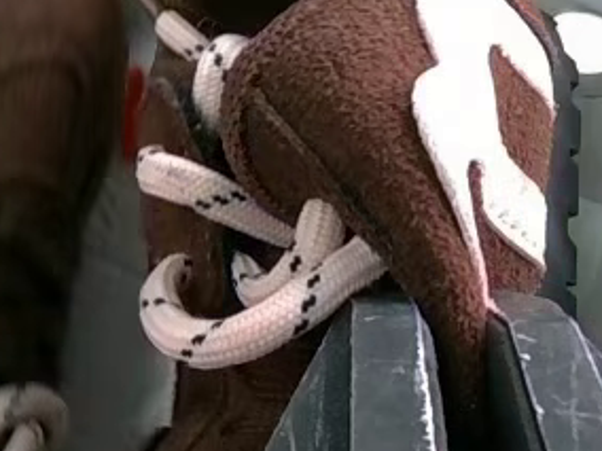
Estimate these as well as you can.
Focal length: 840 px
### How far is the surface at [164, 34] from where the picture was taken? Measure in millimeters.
In camera coordinates, the surface at [164, 34] has a depth of 120 millimetres.

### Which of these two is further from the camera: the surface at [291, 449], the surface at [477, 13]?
When the surface at [291, 449] and the surface at [477, 13] are compared by camera distance, the farther is the surface at [477, 13].

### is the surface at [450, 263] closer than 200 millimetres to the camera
Yes

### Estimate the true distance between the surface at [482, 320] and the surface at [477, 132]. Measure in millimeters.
The Euclidean distance from the surface at [482, 320] to the surface at [477, 132] measures 25 millimetres.

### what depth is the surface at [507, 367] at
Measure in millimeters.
The depth of the surface at [507, 367] is 73 millimetres.

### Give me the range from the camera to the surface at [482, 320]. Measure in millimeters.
The estimated depth of the surface at [482, 320] from the camera is 81 millimetres.

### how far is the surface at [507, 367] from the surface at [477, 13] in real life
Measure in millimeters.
The direct distance between the surface at [477, 13] and the surface at [507, 367] works out to 53 millimetres.

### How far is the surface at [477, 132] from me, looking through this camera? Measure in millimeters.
The distance from the camera to the surface at [477, 132] is 96 millimetres.

